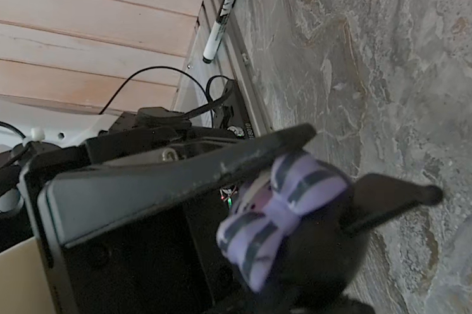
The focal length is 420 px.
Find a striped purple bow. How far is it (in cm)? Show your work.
Pixel: (297, 186)
Edge pixels: (231, 262), (317, 160)
Apparent size = √((317 − 231)² + (262 − 160)²) = 133 px
Physical size ≈ 2.8 cm
Depth = focal length × physical size ÷ apparent size = 420 × 2.8 ÷ 133 = 8.8 cm
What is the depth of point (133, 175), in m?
0.112
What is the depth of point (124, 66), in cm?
76.9
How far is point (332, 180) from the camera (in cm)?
9.0
